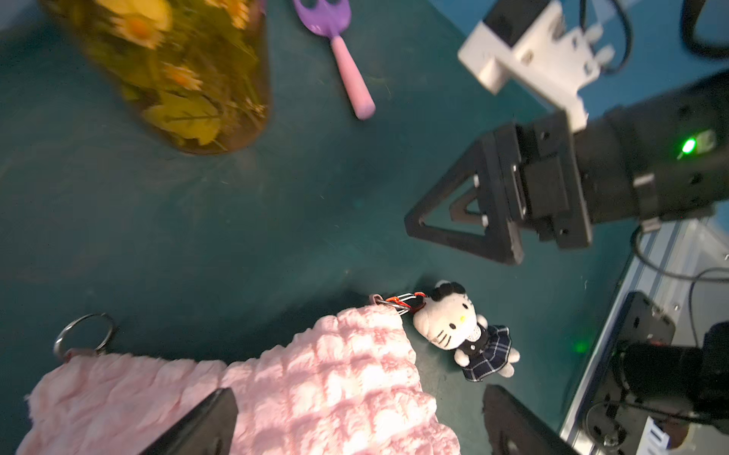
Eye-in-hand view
[INFO] spatial distance the surface at (84, 254) to the metal clasp located at (407, 304) (cm): 30.9
[INFO] the metal clasp located at (407, 304) camera range (cm): 27.7
[INFO] camera range to the decoration located at (462, 330) (cm): 24.5
[INFO] distance camera to the surface at (373, 348) (cm): 19.5
